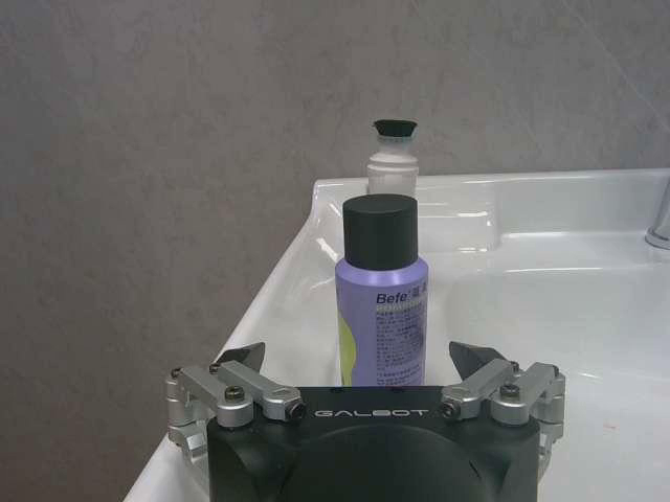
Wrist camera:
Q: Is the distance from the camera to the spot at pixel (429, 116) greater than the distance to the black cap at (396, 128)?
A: Yes
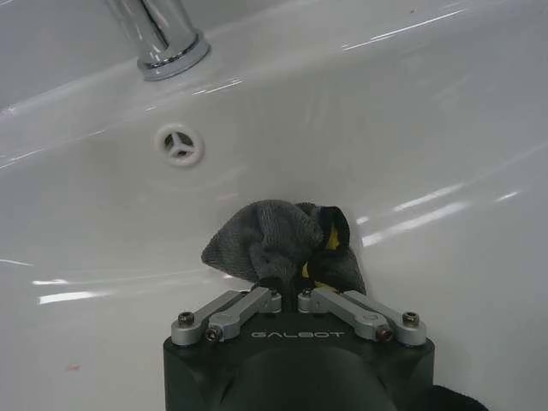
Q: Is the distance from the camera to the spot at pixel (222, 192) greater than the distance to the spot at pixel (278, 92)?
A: Yes
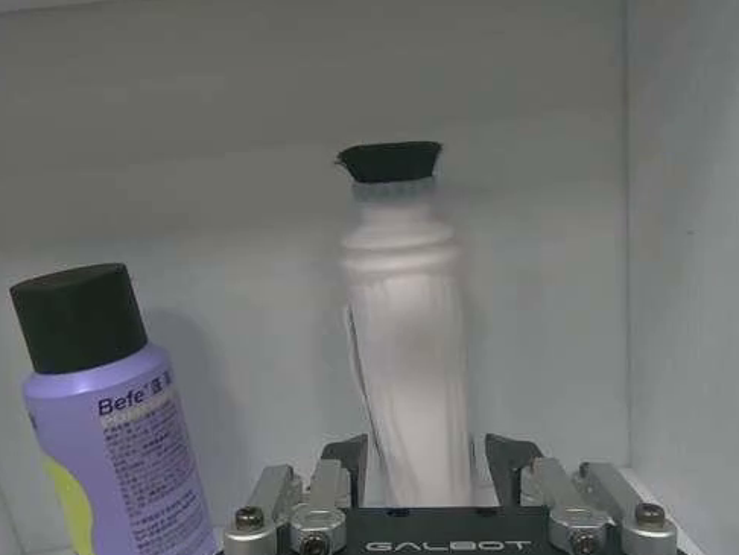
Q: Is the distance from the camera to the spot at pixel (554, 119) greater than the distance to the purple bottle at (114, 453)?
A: Yes
